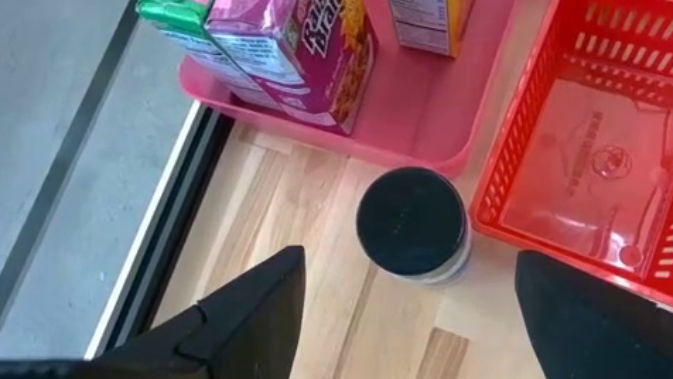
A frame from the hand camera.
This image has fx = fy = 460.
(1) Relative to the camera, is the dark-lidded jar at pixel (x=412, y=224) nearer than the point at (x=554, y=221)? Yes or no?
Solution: Yes
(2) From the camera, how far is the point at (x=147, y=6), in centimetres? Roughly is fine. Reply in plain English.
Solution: In camera coordinates, the point at (x=147, y=6) has a depth of 24 centimetres.
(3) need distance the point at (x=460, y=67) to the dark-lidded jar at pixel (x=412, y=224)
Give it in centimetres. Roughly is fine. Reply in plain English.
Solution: The Euclidean distance from the point at (x=460, y=67) to the dark-lidded jar at pixel (x=412, y=224) measures 17 centimetres.
